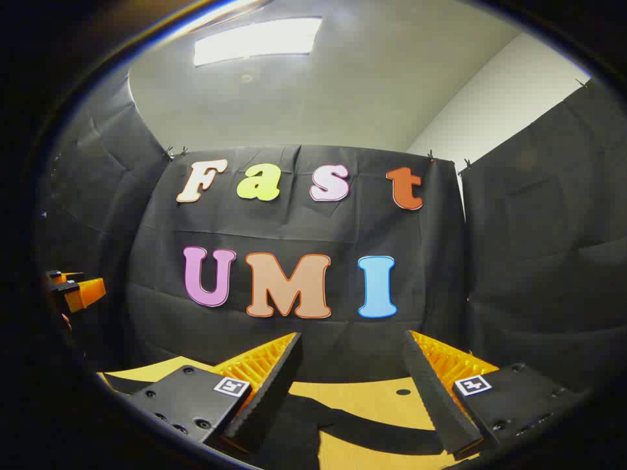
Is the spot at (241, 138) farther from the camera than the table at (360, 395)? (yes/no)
yes
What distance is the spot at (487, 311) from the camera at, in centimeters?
69.2 cm
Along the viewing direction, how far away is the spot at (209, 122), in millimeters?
2057 mm
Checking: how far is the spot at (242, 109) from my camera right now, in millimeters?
1968 mm
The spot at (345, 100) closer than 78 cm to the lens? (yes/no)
no
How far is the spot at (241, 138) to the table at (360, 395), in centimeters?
308.4 cm
